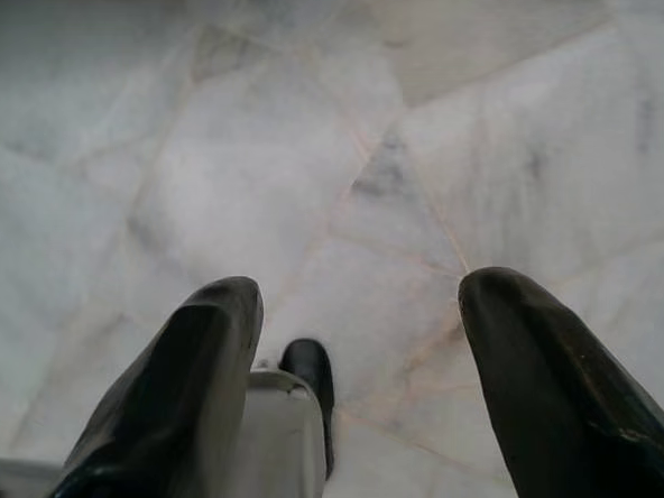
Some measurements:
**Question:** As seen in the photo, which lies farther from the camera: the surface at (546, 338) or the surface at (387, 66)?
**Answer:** the surface at (387, 66)

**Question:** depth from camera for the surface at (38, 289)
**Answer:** 25.8 inches

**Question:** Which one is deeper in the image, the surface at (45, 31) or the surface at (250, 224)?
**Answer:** the surface at (45, 31)

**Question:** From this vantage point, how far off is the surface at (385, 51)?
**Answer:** 25.5 inches

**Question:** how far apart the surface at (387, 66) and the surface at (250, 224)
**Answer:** 11.7 inches

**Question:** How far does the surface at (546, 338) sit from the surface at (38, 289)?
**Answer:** 29.4 inches

